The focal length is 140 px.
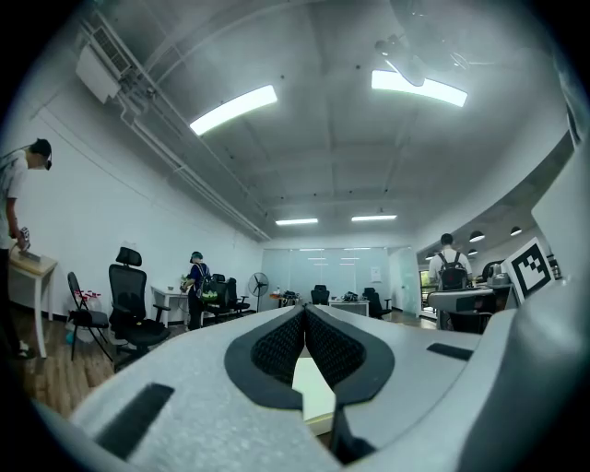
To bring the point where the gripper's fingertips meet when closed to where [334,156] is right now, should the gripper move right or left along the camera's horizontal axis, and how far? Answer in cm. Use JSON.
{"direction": "right", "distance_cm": 73.0}

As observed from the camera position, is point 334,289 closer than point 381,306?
No

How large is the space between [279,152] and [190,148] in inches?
78.59

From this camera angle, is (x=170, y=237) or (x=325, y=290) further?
(x=325, y=290)

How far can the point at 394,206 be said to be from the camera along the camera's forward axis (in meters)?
4.12

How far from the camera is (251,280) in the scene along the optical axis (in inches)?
175.82

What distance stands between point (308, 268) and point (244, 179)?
3346 millimetres

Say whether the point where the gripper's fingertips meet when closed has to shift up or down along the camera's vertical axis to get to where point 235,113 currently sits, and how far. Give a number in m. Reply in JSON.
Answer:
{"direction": "up", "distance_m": 1.454}

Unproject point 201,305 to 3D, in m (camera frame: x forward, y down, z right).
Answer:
(1.943, 1.177, -1.675)

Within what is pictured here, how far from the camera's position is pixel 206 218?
2.99 m

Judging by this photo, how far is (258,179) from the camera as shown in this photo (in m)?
3.61

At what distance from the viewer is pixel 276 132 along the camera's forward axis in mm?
2345

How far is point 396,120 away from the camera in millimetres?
1813

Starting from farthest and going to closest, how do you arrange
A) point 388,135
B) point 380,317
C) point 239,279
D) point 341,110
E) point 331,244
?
point 331,244 → point 239,279 → point 380,317 → point 388,135 → point 341,110

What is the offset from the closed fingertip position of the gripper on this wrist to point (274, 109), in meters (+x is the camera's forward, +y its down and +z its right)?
(1.776, -2.239, -0.452)

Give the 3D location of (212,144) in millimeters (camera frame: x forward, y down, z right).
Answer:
(2458, -2039, -1933)

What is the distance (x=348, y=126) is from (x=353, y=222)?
3.21 meters

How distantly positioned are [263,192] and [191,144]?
2355 mm

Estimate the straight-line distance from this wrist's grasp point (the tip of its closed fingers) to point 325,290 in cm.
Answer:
387.7

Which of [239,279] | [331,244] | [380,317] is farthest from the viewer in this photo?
[331,244]

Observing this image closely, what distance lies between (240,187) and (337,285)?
4.12 metres

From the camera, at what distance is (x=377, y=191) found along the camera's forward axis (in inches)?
147.89

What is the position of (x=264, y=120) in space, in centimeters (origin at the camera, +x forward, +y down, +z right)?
(208.3, -213.0, -65.9)

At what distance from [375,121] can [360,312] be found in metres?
4.54

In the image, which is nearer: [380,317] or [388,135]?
[388,135]

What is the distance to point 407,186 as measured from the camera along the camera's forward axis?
3.38 meters

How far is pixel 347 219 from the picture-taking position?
4860 mm
